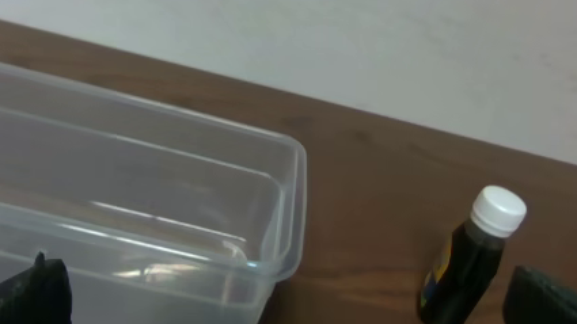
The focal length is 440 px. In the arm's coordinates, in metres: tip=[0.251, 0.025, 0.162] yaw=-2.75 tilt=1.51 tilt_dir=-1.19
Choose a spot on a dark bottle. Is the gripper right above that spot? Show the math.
Dark bottle: pixel (463, 270)
Where the gripper would land: below the picture
Error right in the picture: about 0.144 m
Error up in the picture: about 0.153 m
Picture right, in the arm's axes = (cos(yaw), sin(yaw)) = (cos(-2.75), sin(-2.75)) = (-0.924, -0.382)
Picture up, in the arm's axes = (-sin(yaw), cos(yaw)) = (0.382, -0.924)
Move = error right * picture right + error up * picture up = 0.144 * (-0.924, -0.382) + 0.153 * (0.382, -0.924) = (-0.075, -0.196) m
Goal = tip + move = (0.251, 0.025) + (-0.075, -0.196) = (0.176, -0.171) m
Length of the move = sqrt((-0.075)^2 + (-0.196)^2) = 0.210 m
Lined up (within 0.02 m)? 0.210 >= 0.02, so no
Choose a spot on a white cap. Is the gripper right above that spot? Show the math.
White cap: pixel (500, 206)
Where the gripper would land: below the picture
Error right in the picture: about 0.151 m
Error up in the picture: about 0.158 m
Picture right, in the arm's axes = (cos(yaw), sin(yaw)) = (cos(-2.75), sin(-2.75)) = (-0.924, -0.382)
Picture up, in the arm's axes = (-sin(yaw), cos(yaw)) = (0.382, -0.924)
Move = error right * picture right + error up * picture up = 0.151 * (-0.924, -0.382) + 0.158 * (0.382, -0.924) = (-0.079, -0.204) m
Goal = tip + move = (0.251, 0.025) + (-0.079, -0.204) = (0.172, -0.179) m
Length of the move = sqrt((-0.079)^2 + (-0.204)^2) = 0.219 m
Lined up (within 0.02 m)? 0.219 >= 0.02, so no
